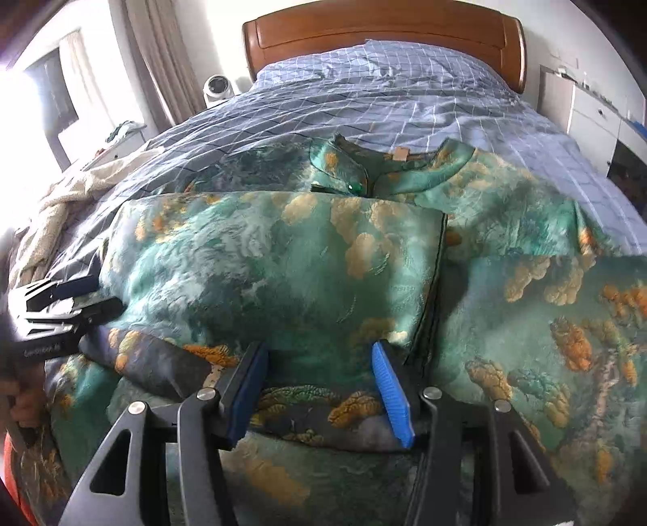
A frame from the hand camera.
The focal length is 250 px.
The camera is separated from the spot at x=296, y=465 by 7 centimetres.
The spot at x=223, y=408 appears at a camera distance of 7 centimetres.
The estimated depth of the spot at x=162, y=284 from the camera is 13 centimetres.
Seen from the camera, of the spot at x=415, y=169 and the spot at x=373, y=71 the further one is the spot at x=373, y=71.
